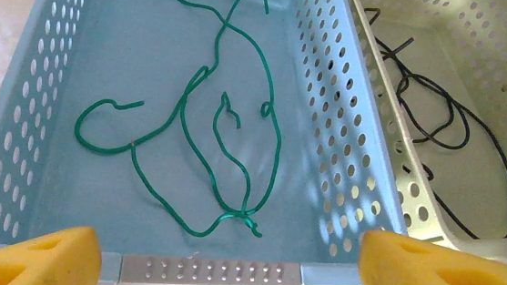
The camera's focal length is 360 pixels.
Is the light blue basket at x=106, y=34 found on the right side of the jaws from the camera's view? no
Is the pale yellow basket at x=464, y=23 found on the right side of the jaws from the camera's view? yes
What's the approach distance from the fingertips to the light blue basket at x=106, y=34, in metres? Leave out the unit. 0.227
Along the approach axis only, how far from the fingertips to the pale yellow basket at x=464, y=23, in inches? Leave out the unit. 13.8
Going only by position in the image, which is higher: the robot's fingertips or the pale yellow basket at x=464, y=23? the pale yellow basket at x=464, y=23
